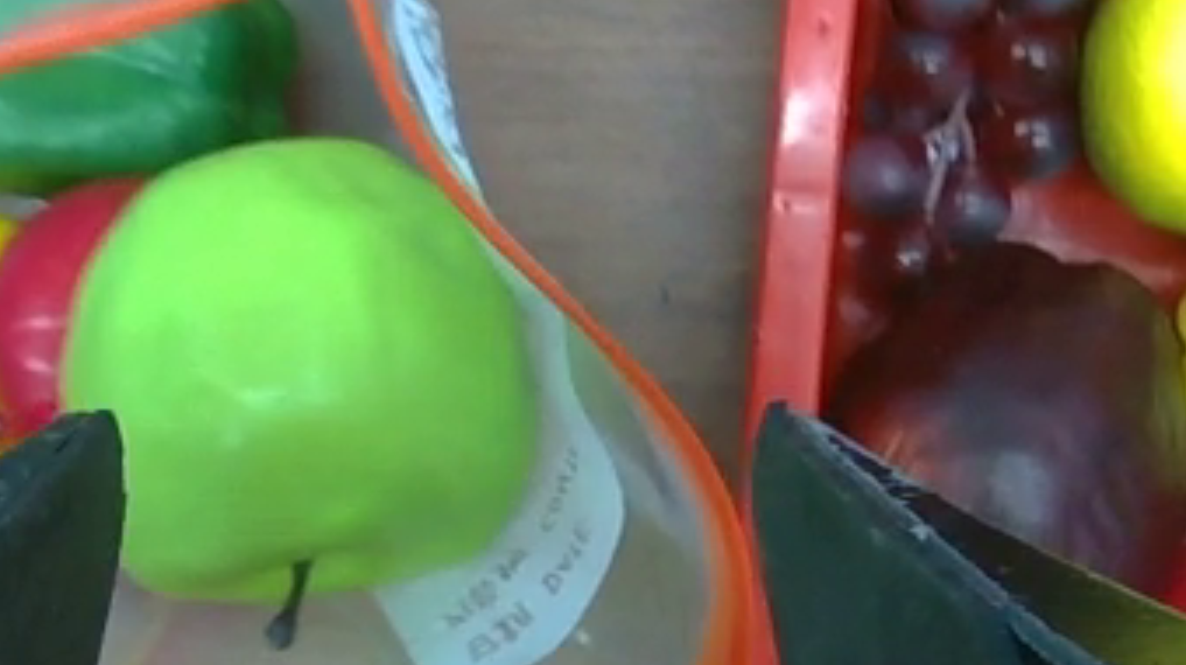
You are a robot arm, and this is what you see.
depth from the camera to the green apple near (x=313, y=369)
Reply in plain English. It's roughly 19.5 centimetres from the lens.
